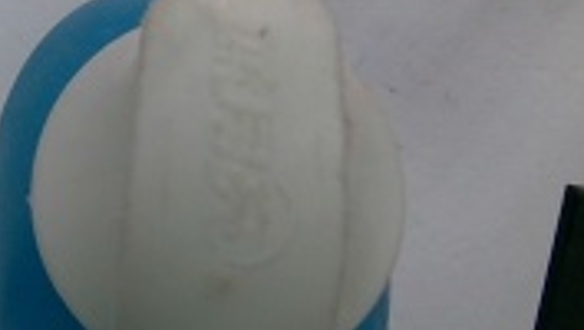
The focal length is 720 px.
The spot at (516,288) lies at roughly 27 cm from the camera.
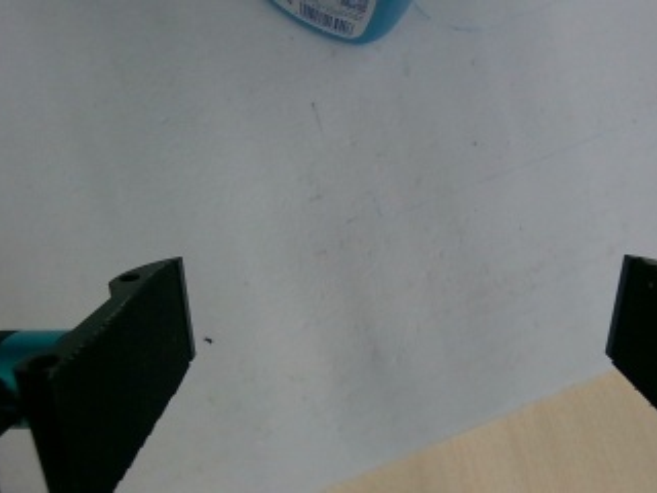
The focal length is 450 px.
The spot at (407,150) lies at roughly 22 cm from the camera.
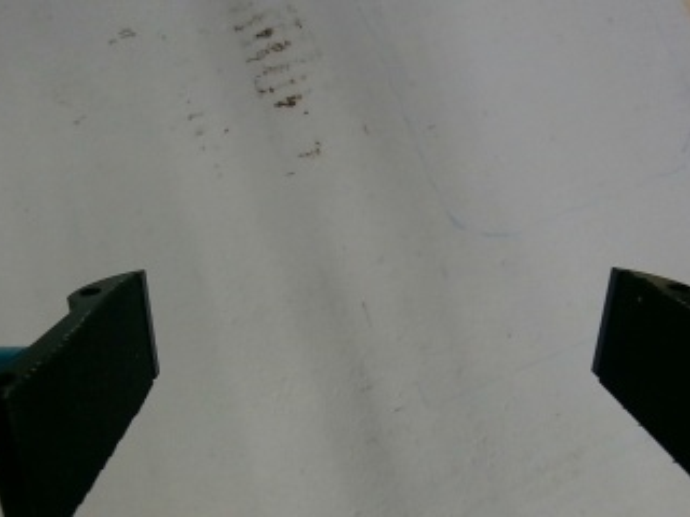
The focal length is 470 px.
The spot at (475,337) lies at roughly 26 cm from the camera.
